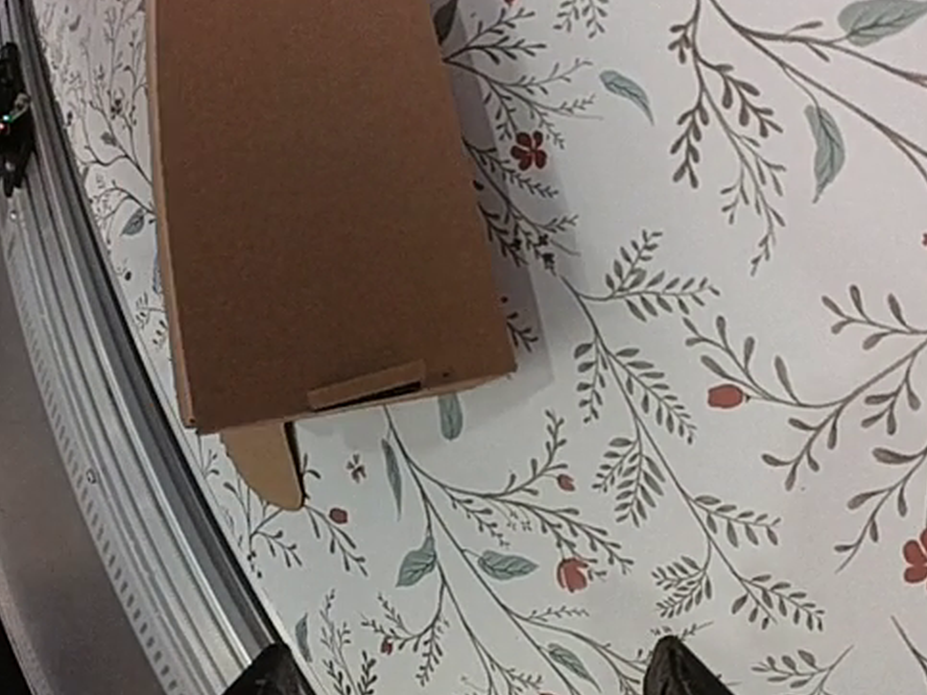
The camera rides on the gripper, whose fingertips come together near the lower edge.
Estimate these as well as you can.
1. How much does the wrist need to advance for the fingertips to be even with the box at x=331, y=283, in centimetres? Answer in a sentence.
The box lies ahead of the gripper tips, along the gripper axis, by 10.1 centimetres.
2. Give the two-axis move, ignoring depth, that centers the gripper on the box. [centimetres] Answer in a sentence.
Getting the TCP in line with the box takes 3.6 centimetres to the left and 2.8 centimetres up.
